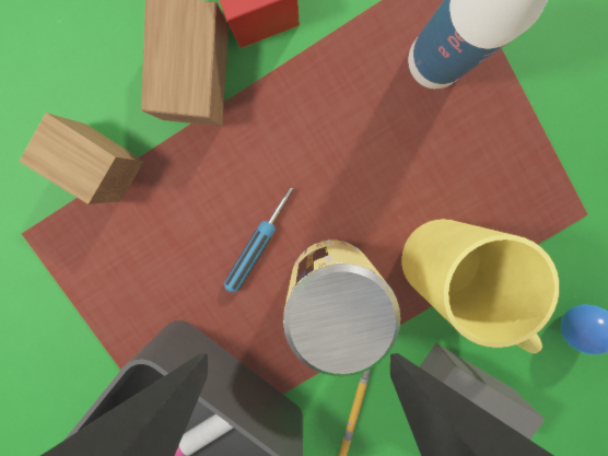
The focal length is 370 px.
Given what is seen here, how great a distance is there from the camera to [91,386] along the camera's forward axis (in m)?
0.354

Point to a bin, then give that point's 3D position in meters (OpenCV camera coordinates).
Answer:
[230, 400], at (-0.057, 0.135, 0.287)

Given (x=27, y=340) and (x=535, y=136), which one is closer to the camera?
(x=535, y=136)

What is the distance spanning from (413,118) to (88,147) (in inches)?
10.30

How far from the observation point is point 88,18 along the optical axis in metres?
0.316

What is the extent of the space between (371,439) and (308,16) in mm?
392

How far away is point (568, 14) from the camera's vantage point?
0.309 metres

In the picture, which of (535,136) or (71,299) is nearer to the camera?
(535,136)

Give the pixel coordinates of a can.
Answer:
[339, 311]

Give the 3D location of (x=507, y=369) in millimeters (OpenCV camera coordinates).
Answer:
(196, 135, 345)

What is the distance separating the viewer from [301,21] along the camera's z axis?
31.4 centimetres

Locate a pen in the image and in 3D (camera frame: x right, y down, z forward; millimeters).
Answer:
(349,432), at (44, 196, 347)

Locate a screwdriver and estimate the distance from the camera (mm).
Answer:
[254, 249], 319 mm

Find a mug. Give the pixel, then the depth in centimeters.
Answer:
(484, 281), 31.0 centimeters

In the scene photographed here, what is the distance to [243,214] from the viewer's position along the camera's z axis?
33.1cm

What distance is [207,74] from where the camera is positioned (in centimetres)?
27.6

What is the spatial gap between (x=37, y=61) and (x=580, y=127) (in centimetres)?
47.3

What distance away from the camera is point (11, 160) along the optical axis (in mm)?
331

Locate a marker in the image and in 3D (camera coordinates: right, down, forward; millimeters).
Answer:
[201, 435], at (-92, 188, 332)

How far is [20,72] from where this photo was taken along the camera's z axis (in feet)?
1.058

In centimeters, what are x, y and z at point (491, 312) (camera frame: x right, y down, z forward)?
(14.2, 6.4, 27.3)

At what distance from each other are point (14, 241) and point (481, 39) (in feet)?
1.326
